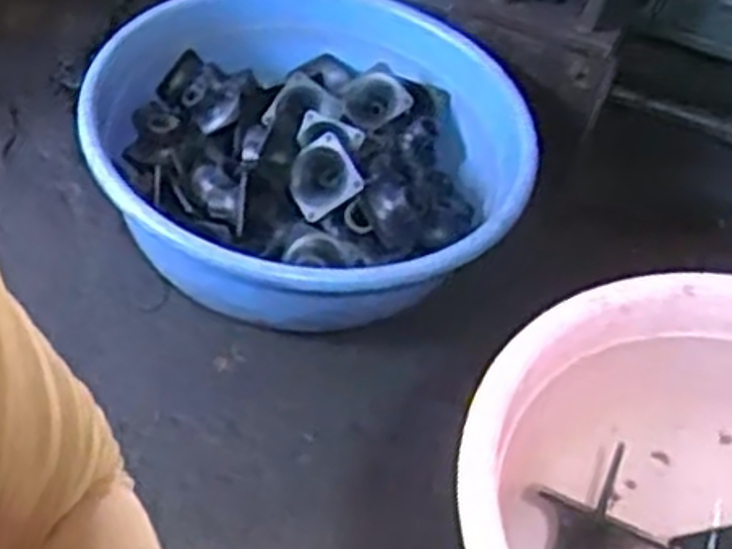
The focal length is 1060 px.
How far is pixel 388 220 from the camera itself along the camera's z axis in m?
1.489

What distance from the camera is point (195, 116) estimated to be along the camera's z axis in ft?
5.307

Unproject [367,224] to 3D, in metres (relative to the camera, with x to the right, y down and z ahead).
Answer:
(0.001, -0.070, 1.496)

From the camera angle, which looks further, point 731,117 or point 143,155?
point 731,117

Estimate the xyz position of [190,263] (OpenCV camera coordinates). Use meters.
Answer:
(-0.231, -0.014, 1.380)

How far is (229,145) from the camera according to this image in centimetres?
155.8

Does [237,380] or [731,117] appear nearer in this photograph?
[237,380]

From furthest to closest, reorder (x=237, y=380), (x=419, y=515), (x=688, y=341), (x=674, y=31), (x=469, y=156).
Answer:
(x=674, y=31), (x=469, y=156), (x=237, y=380), (x=419, y=515), (x=688, y=341)

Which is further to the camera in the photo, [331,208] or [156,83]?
[156,83]

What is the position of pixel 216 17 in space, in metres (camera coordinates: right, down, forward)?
(-0.261, -0.452, 1.828)

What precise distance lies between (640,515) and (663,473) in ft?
0.132

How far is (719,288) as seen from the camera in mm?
877

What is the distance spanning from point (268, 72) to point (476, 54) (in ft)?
1.115

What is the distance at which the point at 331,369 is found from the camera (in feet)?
4.857

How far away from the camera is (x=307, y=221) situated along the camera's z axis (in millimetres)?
1473

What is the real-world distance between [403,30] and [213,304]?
1.977 feet

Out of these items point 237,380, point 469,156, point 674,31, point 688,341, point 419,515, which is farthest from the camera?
point 674,31

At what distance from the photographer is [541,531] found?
2.743 feet

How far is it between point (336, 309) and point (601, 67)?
0.637m

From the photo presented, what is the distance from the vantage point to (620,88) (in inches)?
80.18

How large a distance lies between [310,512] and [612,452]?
57.9cm

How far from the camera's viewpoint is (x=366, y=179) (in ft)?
5.134

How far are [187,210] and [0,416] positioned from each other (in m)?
1.202
